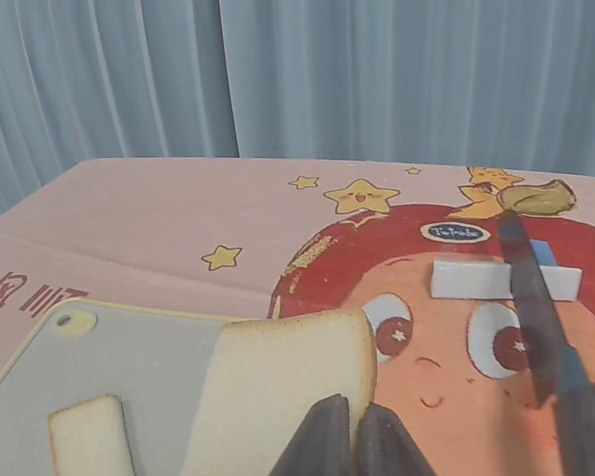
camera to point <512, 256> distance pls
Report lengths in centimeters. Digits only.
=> 23.3
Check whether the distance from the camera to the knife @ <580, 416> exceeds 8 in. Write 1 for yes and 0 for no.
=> 0
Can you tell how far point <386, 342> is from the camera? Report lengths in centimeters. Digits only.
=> 23.3
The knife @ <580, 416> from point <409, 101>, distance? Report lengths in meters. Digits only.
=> 0.891
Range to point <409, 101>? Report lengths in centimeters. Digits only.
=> 86.7
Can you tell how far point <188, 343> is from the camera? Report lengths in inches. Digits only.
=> 9.9
